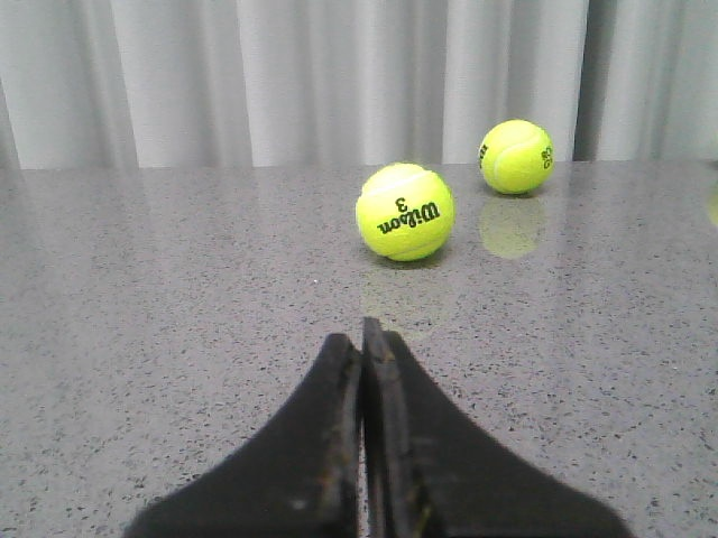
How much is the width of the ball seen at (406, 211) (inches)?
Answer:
The width of the ball seen at (406, 211) is 2.8 in.
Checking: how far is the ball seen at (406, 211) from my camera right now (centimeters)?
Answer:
The distance from the camera to the ball seen at (406, 211) is 37.4 cm.
